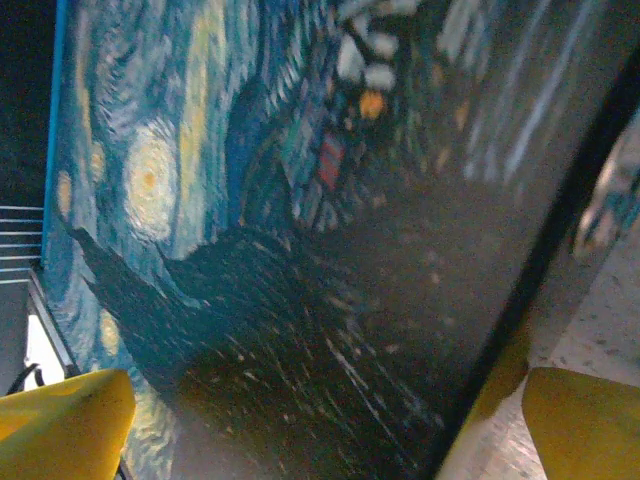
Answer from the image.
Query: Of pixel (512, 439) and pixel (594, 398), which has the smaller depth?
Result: pixel (594, 398)
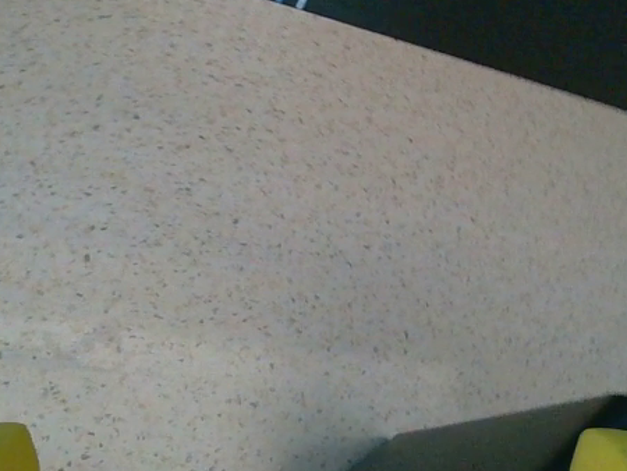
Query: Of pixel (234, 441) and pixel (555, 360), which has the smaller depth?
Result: pixel (234, 441)
